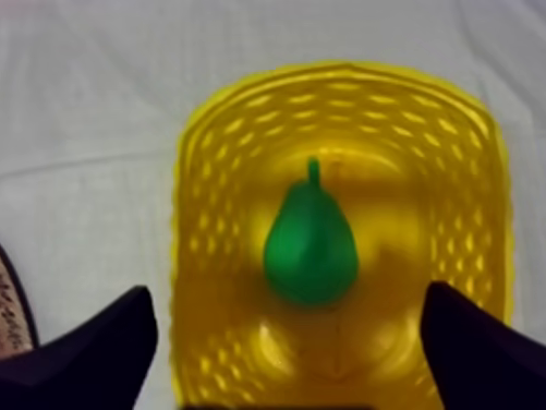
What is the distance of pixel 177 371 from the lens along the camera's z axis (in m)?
0.198

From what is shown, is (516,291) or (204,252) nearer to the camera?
(204,252)

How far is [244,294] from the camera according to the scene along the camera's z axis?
287 millimetres

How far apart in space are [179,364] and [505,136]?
0.289 m

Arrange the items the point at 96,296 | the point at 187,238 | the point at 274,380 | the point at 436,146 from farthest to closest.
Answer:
1. the point at 96,296
2. the point at 274,380
3. the point at 436,146
4. the point at 187,238

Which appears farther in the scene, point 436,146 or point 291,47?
point 291,47

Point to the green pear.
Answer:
(310, 245)

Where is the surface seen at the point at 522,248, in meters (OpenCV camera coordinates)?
(0.193, 0.034, 0.287)

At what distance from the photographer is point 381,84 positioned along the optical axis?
21.6cm

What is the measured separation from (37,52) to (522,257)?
0.475 meters

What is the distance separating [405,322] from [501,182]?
5.07 inches

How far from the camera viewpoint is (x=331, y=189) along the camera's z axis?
30.5 centimetres

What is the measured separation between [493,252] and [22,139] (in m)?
0.391

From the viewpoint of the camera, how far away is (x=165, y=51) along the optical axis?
339mm

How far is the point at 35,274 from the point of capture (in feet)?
1.054

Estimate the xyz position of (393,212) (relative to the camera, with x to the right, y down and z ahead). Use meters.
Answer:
(0.087, 0.005, 0.298)

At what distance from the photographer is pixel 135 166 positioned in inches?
12.83

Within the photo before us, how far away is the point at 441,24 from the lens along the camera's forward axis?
320 mm

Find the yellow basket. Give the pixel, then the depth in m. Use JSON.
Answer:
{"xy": [221, 164], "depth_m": 0.252}
